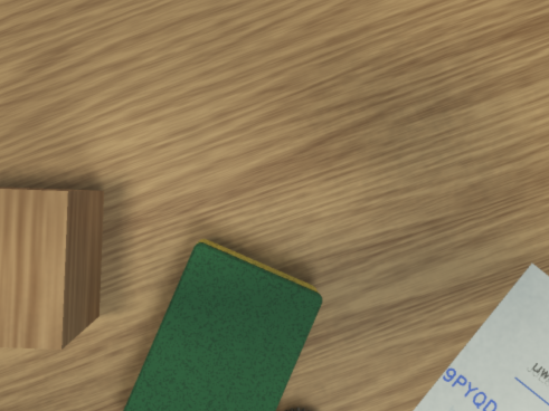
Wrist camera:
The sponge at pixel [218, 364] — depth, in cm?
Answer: 25.0
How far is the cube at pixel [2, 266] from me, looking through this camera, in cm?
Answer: 21.3
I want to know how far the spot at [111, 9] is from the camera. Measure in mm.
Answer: 268
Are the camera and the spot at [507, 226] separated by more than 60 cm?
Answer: no
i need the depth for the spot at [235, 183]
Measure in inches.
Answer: 10.8
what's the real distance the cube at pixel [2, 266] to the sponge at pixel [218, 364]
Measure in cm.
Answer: 9.4
